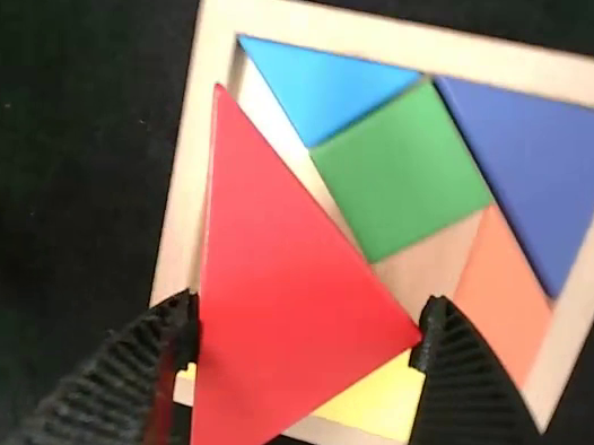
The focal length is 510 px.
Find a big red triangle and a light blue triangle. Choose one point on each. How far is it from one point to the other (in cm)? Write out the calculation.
Big red triangle: at (277, 303), depth: about 12.5 cm
Light blue triangle: at (328, 83), depth: about 13.8 cm
Difference across the image: about 5.9 cm
Depth difference = 13.8 - 12.5 = 1.3 cm
Total distance = sqrt(difference across the image^2 + depth difference^2) = sqrt(5.9^2 + 1.3^2) = 6.0 cm
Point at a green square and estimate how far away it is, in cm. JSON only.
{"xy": [401, 167], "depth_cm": 13.8}
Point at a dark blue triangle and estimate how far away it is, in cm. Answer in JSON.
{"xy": [525, 167], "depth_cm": 13.8}
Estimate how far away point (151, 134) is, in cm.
15.8
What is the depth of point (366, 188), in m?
0.141
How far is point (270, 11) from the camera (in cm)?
13.8
